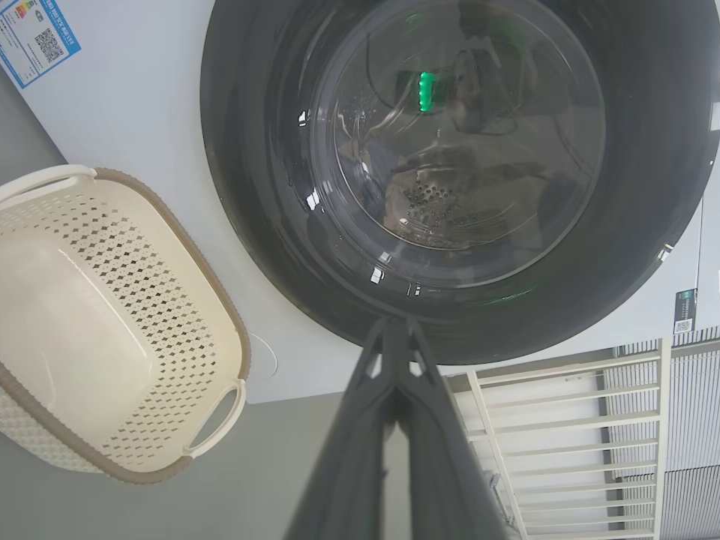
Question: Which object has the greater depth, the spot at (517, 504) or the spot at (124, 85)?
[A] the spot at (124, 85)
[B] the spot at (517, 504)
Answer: [B] the spot at (517, 504)

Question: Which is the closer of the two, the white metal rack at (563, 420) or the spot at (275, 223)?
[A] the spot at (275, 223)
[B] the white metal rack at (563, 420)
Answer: [A] the spot at (275, 223)

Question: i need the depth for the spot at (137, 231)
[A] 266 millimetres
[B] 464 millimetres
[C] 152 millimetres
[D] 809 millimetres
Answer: [B] 464 millimetres

